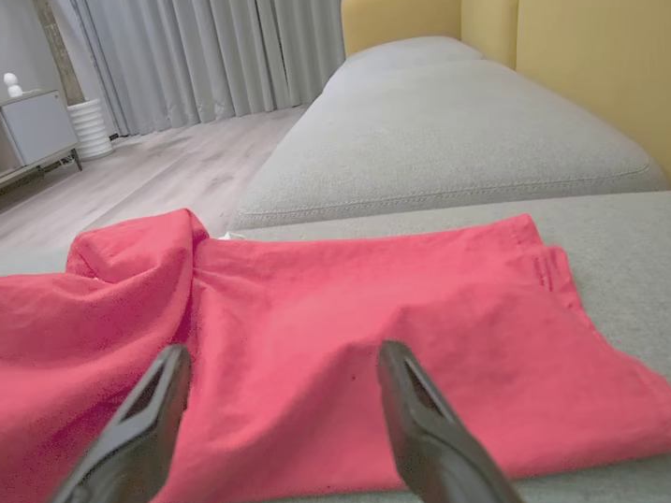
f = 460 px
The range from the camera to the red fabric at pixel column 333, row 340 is 201 mm.
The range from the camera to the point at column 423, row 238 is 327 mm.
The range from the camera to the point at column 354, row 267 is 306 mm.
